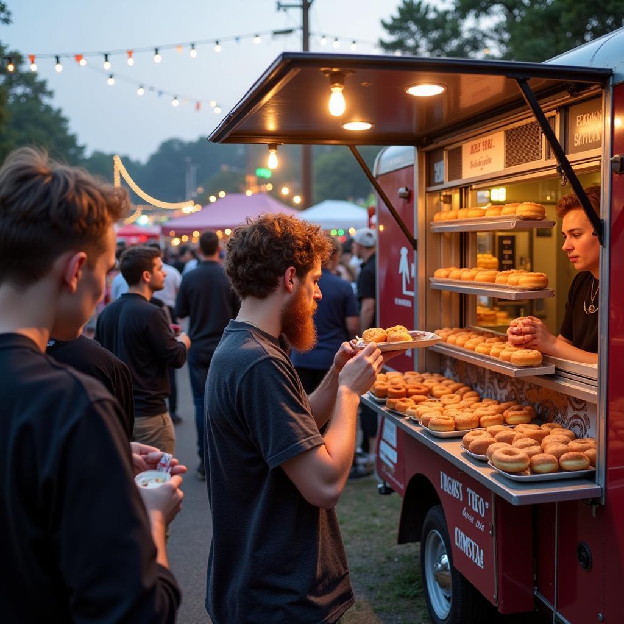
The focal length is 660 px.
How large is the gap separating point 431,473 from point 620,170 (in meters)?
2.21

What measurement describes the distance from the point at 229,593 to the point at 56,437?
1.36 meters

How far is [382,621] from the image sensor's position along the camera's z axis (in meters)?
4.32

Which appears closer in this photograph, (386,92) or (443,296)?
(386,92)

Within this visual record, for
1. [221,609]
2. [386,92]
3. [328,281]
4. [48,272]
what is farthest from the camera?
[328,281]

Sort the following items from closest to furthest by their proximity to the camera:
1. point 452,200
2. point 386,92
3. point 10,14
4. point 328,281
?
point 386,92, point 452,200, point 328,281, point 10,14

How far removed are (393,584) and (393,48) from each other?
92.7 ft

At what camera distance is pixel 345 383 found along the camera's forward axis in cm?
253

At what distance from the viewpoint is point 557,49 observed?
1769 centimetres

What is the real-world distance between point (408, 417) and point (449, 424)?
1.54 ft

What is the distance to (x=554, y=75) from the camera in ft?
8.96

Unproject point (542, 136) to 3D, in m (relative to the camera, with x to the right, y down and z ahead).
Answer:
(1.19, -0.90, 3.39)

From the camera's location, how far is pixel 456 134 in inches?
170

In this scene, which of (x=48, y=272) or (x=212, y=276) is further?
(x=212, y=276)

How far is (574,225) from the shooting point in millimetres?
3326

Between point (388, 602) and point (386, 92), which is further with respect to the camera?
point (388, 602)

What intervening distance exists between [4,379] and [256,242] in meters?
1.24

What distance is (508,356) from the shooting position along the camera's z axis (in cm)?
346

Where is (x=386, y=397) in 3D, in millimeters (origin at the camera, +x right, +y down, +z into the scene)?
(510, 585, 4484)

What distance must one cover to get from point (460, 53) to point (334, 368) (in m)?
27.2

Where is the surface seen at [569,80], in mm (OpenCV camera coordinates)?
(1062, -954, 2709)

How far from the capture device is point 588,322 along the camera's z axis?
3549mm

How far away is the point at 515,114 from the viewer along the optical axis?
3.59 m
